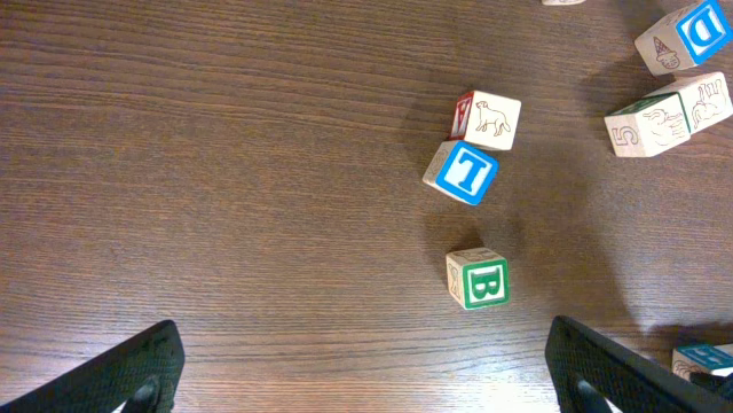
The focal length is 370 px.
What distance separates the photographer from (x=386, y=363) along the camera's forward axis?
10.48 inches

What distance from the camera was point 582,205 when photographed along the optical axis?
26.7cm

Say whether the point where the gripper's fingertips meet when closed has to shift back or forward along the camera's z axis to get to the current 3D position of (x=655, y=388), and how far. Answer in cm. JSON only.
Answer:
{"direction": "back", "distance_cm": 3.3}

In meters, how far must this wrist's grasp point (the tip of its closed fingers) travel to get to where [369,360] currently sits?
0.185

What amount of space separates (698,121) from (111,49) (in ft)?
1.205

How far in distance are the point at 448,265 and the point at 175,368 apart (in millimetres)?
193

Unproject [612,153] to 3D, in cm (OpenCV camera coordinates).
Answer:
(17.5, -3.9, 26.5)

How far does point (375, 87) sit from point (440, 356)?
0.194 m

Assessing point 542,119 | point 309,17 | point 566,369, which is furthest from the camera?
point 542,119

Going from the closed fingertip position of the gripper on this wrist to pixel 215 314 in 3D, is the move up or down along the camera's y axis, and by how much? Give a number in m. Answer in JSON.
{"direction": "down", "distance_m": 0.038}

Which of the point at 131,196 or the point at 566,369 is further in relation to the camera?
the point at 131,196

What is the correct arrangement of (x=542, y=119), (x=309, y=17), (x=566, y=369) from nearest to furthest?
1. (x=566, y=369)
2. (x=309, y=17)
3. (x=542, y=119)

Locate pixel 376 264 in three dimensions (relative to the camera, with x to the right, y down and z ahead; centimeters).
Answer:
(0.5, 3.9, 25.6)

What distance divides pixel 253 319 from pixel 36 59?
20.5 centimetres

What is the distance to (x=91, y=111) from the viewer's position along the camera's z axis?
0.736 ft

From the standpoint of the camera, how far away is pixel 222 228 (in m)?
0.242

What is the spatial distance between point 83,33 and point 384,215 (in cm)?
21.3

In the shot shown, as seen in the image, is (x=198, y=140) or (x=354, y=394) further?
(x=354, y=394)

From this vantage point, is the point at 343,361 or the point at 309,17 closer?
the point at 309,17

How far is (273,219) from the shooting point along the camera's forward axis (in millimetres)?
245

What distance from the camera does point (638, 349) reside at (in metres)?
0.288

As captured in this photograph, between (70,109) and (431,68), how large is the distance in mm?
225

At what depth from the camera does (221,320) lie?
0.249 meters

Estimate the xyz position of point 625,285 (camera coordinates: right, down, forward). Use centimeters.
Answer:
(19.6, 5.9, 28.0)

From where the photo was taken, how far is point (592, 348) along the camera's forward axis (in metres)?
0.079

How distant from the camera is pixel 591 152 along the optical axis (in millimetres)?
263

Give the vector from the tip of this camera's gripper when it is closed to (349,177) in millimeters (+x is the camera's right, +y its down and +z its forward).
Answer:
(-11, -54, 151)
